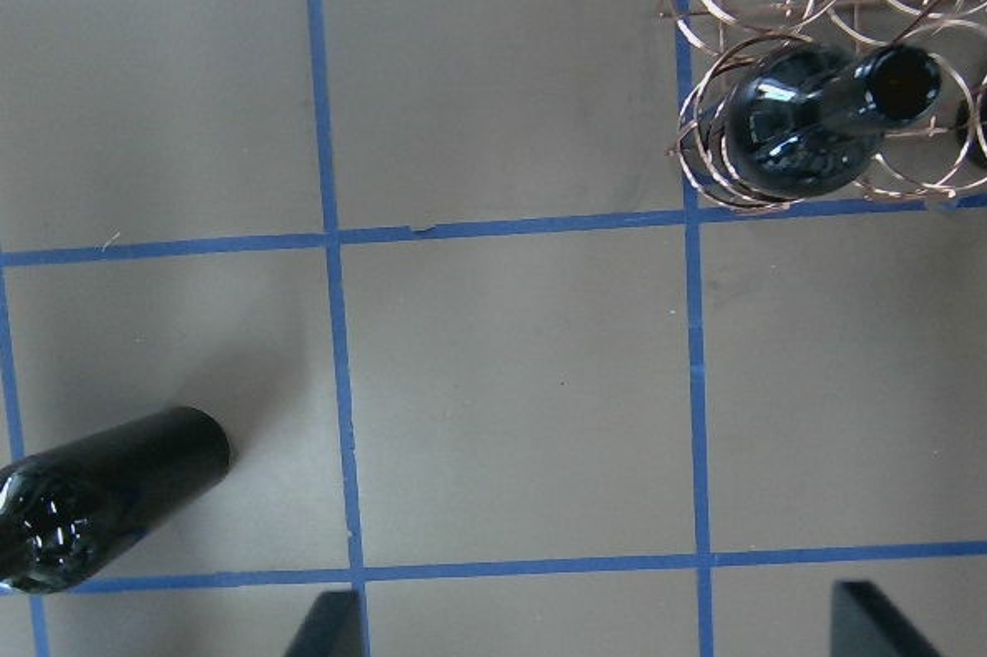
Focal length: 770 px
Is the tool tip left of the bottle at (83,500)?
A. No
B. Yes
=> A. No
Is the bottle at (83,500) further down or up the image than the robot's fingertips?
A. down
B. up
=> B. up
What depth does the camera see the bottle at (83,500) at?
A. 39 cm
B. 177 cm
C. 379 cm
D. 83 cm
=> A. 39 cm
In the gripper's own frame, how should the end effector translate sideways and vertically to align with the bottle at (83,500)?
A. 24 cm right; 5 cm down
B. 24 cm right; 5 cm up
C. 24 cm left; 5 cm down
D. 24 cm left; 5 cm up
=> C. 24 cm left; 5 cm down
